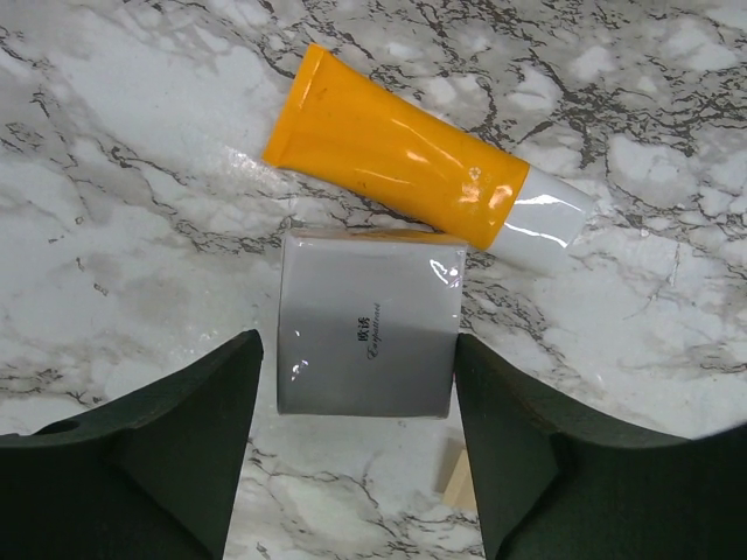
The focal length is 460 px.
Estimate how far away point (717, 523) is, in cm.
3.9
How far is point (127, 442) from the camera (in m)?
0.07
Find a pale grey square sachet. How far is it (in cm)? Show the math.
Location: (371, 298)
Edges: (279, 319), (458, 325)
Size in the image = √((458 − 279)² + (325 − 319)²) = 179 px
Real size ≈ 5.4 cm
Distance = focal length × real size ÷ size in the image = 460 × 5.4 ÷ 179 = 13.9 cm
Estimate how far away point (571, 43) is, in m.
0.17
